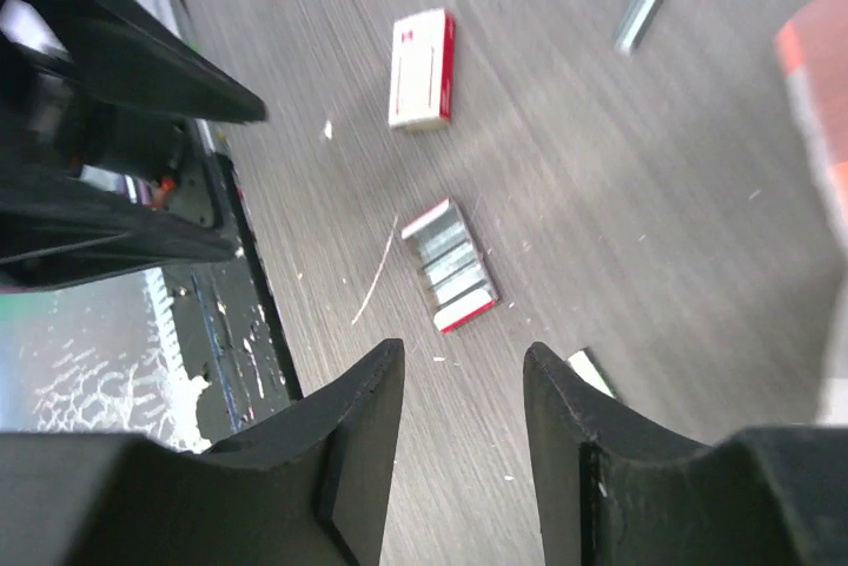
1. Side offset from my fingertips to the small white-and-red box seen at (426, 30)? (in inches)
0.9 inches left, roughly.
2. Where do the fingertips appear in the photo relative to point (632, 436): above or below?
In the photo, the fingertips are above point (632, 436).
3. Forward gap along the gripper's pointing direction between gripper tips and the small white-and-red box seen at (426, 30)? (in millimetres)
Estimated 248 millimetres.
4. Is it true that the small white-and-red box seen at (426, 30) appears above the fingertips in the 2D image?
Yes.
